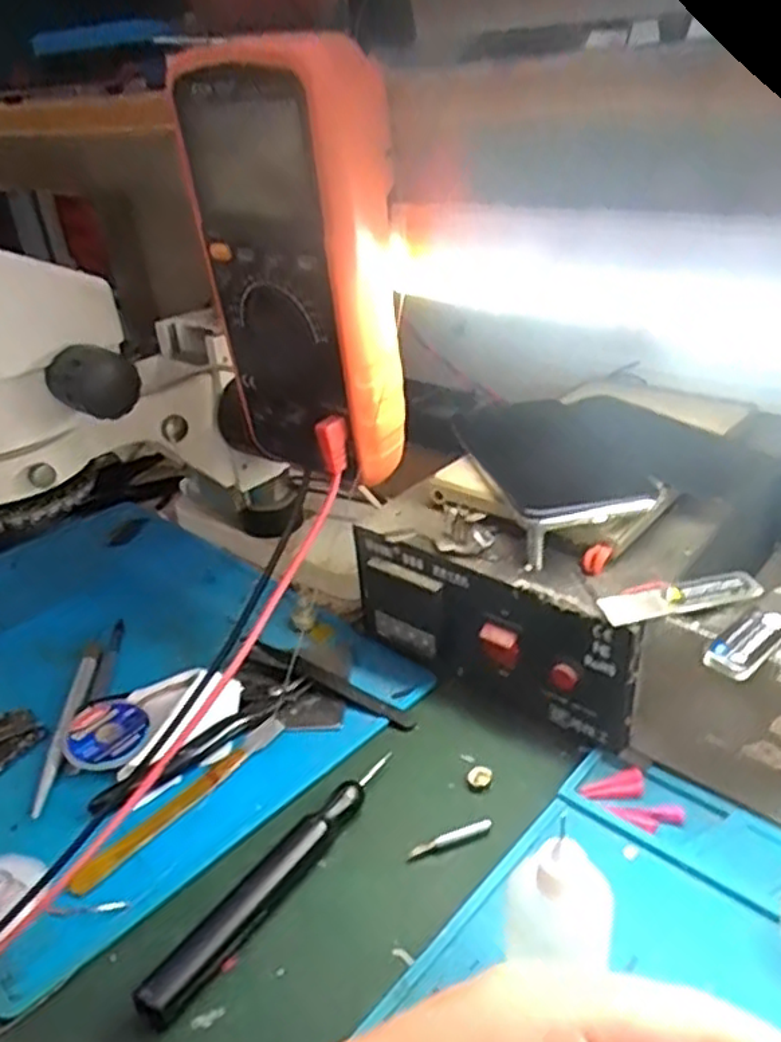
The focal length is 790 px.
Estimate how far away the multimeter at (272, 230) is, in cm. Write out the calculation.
Edge pixels: (278, 33), (366, 485)
Actual size parallel to the image plane ≈ 20.0 cm
Size in the image = √((366 - 278)² + (485 - 33)²) = 460 px
Distance from the camera = focal length · actual size / size in the image = 790 · 20.0 / 460 = 34.3 cm
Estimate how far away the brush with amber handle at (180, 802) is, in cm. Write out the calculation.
Edge pixels: (70, 892), (280, 720)
Actual size parallel to the image plane ≈ 13.2 cm
Size in the image = √((280 - 70)² + (892 - 720)²) = 271 px
Distance from the camera = focal length · actual size / size in the image = 790 · 13.2 / 271 = 38.5 cm
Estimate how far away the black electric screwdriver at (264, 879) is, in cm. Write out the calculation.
Edge pixels: (389, 757), (141, 1018)
Actual size parallel to the image plane ≈ 15.3 cm
Size in the image = √((389 - 141)² + (1018 - 757)²) = 360 px
Distance from the camera = focal length · actual size / size in the image = 790 · 15.3 / 360 = 33.6 cm
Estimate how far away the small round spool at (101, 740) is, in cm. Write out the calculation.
Edge pixels: (66, 735), (148, 735)
Actual size parallel to the image plane ≈ 4.3 cm
Size in the image = 148 - 66 = 82 px
Distance from the camera = focal length · actual size / size in the image = 790 · 4.3 / 82 = 41.4 cm
